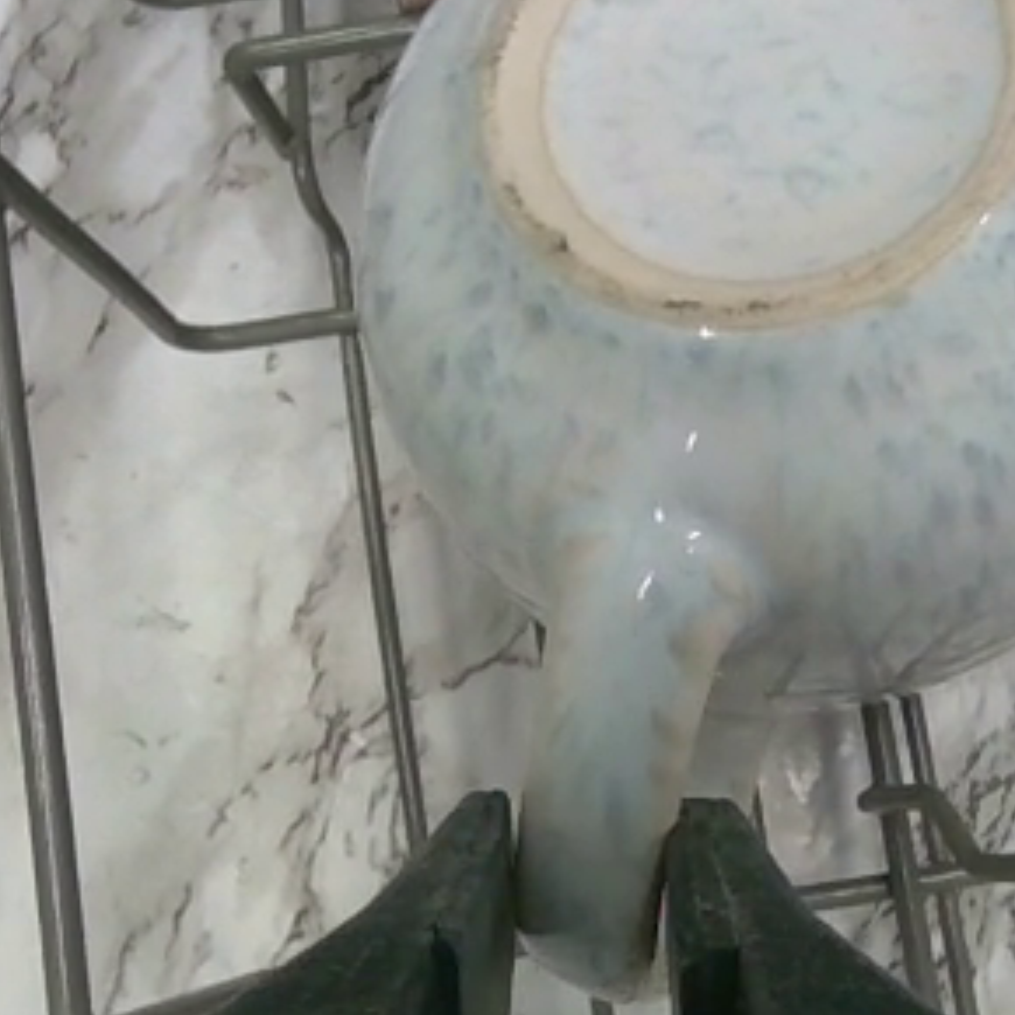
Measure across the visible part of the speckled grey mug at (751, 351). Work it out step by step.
True size ≈ 8.7 cm
Edge pixels: (435, 4), (1012, 638)
Size in pixels = sqrt((1012 - 435)^2 + (638 - 4)^2) = 857 px
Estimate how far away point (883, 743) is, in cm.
25.4
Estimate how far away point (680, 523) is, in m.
0.122
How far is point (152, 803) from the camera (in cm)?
26.0
